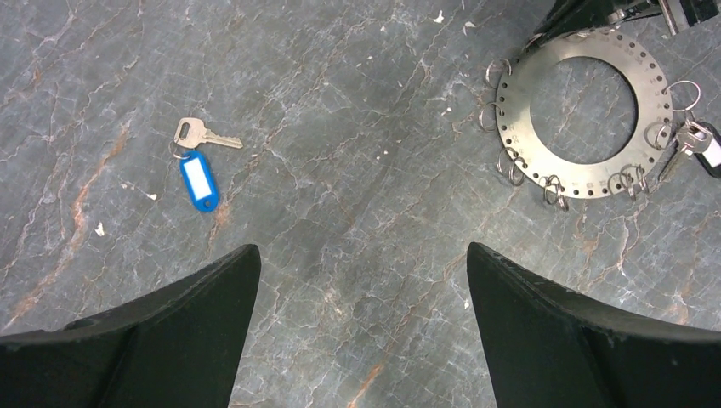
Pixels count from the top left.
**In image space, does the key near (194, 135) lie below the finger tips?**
no

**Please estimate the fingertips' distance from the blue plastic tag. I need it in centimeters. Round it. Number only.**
19

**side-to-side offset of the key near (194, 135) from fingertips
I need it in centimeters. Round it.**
13 to the left

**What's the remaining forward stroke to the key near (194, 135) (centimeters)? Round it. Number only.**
14

